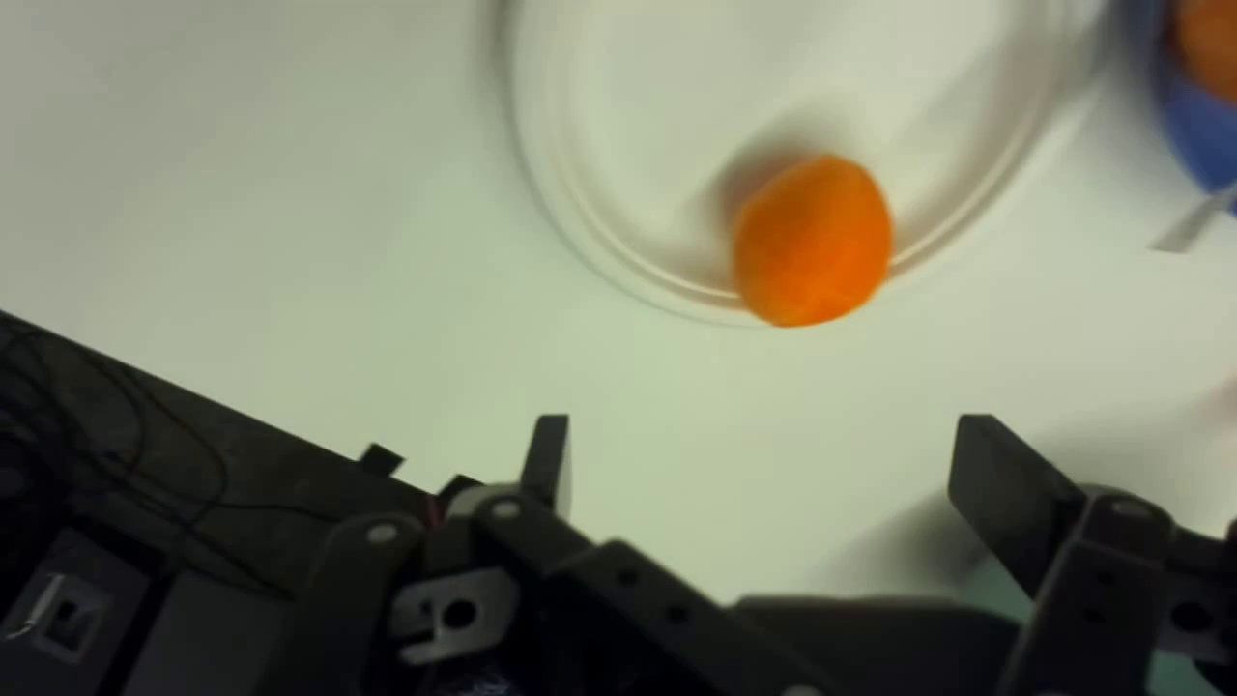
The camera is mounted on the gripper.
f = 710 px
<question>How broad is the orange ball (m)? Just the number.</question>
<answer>0.054</answer>
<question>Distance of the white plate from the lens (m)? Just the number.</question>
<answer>0.230</answer>
